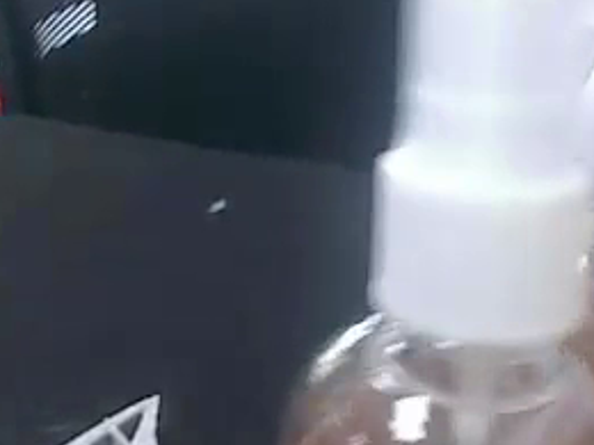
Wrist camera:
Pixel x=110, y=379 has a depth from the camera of 292 mm.
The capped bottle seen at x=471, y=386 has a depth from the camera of 114 mm.
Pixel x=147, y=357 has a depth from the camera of 303 mm.
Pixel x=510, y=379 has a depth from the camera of 114 mm.
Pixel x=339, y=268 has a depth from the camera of 366 mm.
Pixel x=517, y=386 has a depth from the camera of 114 mm.
